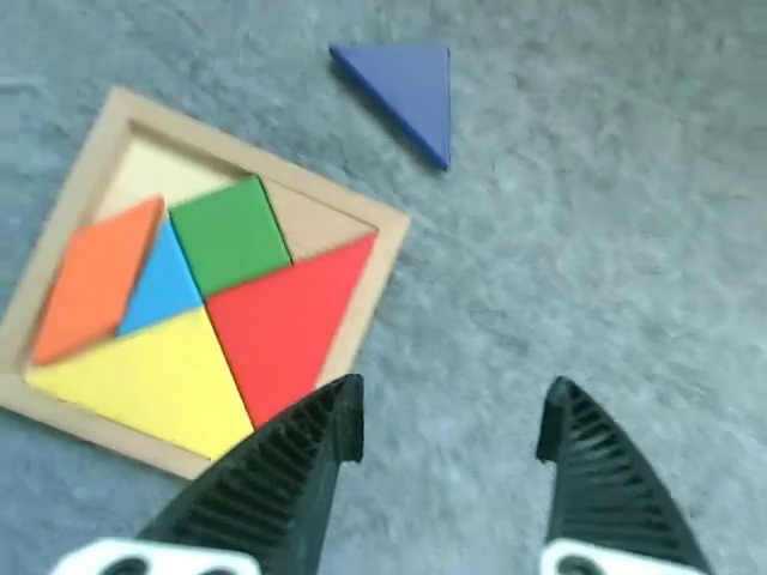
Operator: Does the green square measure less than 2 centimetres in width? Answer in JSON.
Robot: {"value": false}
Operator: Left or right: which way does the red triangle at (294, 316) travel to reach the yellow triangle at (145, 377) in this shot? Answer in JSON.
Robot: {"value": "left"}
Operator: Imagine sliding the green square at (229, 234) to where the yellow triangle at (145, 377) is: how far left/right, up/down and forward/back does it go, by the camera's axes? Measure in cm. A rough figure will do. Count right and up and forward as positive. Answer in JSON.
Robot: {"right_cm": -3, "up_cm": -5, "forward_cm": 0}
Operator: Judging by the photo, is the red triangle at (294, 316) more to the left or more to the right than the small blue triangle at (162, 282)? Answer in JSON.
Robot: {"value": "right"}
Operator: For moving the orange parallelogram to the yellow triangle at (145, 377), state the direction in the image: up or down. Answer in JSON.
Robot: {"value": "down"}
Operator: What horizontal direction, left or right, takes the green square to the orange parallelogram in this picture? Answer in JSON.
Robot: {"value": "left"}
